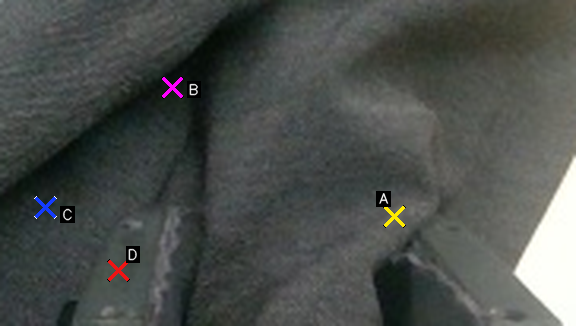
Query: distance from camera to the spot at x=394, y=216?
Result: About 9.8 cm.
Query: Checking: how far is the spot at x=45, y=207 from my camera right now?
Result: The spot at x=45, y=207 sits about 10.1 cm away.
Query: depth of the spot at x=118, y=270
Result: Approximately 7.9 cm.
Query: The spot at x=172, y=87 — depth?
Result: Approximately 11.7 cm.
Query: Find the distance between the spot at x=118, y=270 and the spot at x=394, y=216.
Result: Close to 4.0 cm.
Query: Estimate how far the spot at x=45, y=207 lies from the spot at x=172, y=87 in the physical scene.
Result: I'd say 3.0 cm.
